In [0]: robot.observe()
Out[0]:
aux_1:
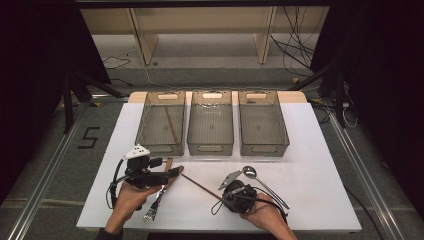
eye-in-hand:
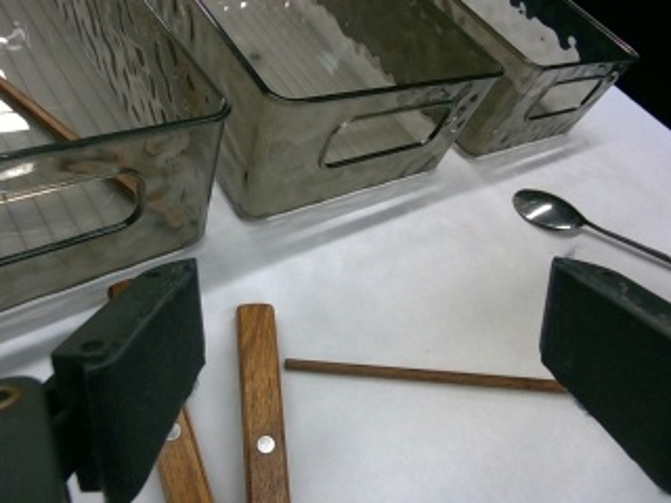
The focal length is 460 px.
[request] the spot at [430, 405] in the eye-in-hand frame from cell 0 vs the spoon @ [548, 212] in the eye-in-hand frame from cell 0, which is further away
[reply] That would be the spoon @ [548, 212] in the eye-in-hand frame from cell 0.
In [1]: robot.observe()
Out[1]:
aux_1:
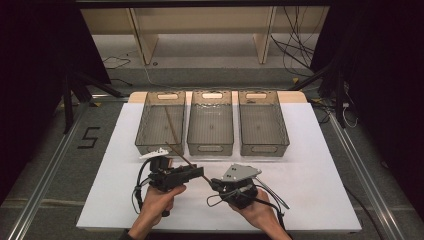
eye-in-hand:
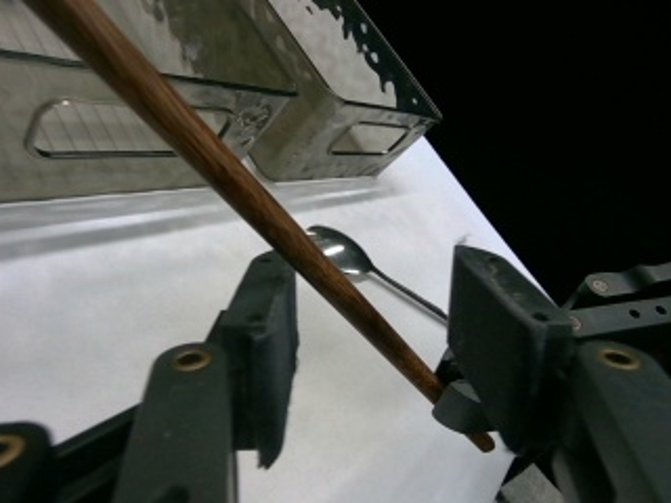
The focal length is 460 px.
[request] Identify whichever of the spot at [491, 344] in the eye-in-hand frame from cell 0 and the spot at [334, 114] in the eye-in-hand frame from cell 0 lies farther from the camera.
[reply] The spot at [491, 344] in the eye-in-hand frame from cell 0.
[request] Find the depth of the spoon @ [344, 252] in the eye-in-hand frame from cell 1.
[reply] About 30.5 cm.
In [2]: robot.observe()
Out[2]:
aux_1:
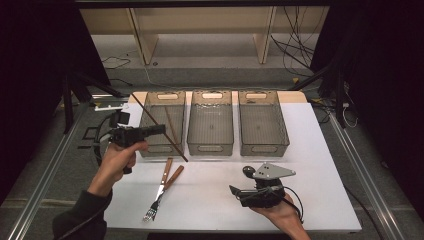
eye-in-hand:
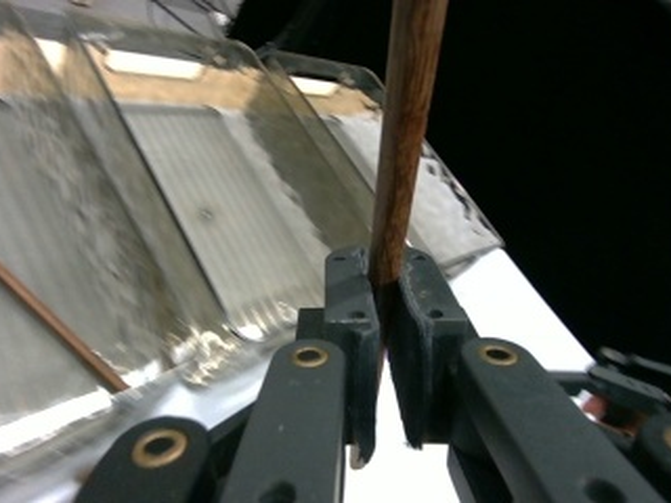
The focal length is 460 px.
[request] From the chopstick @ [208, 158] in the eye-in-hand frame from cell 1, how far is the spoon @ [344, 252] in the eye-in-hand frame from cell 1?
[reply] Around 24.2 cm.
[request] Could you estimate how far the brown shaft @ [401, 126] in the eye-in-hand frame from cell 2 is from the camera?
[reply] The brown shaft @ [401, 126] in the eye-in-hand frame from cell 2 sits about 7.3 cm away.
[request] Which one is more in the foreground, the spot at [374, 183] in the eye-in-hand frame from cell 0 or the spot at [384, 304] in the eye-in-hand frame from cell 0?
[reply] That's the spot at [384, 304] in the eye-in-hand frame from cell 0.
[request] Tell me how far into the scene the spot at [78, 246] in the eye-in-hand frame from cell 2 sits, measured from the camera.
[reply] 28.7 cm from the camera.
